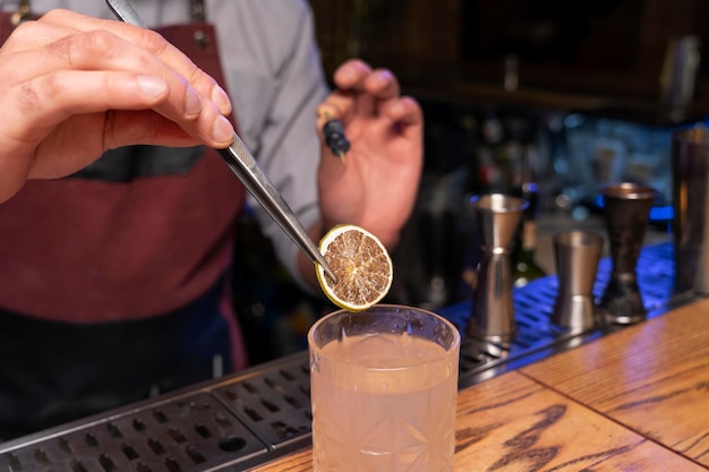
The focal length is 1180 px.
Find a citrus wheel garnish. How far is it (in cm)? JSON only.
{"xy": [355, 267], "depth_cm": 70.4}
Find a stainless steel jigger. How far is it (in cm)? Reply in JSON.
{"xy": [495, 267], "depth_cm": 81.3}
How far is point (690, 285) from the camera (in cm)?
90.1
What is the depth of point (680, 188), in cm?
90.3
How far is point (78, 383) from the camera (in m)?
0.98
